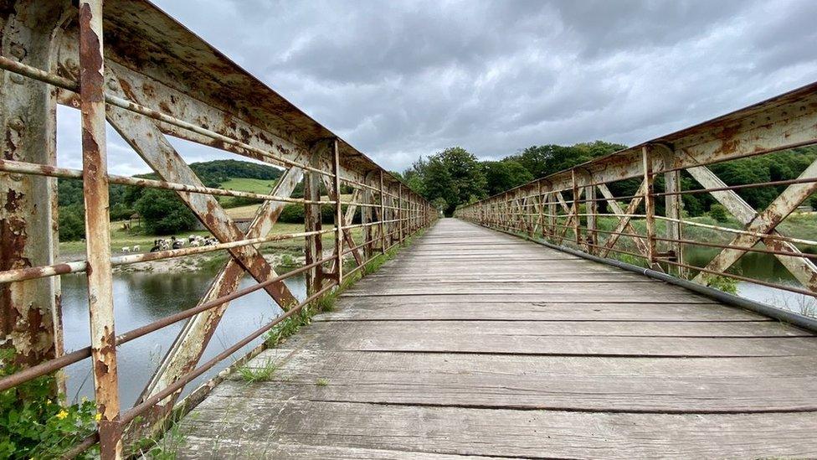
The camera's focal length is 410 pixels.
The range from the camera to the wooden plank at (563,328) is 239 cm.
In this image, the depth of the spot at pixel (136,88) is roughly 194 cm.
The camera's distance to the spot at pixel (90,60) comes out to 169 cm.
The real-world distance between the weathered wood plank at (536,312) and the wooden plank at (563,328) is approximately 23 cm.
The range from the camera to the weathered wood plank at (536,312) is 258 cm.
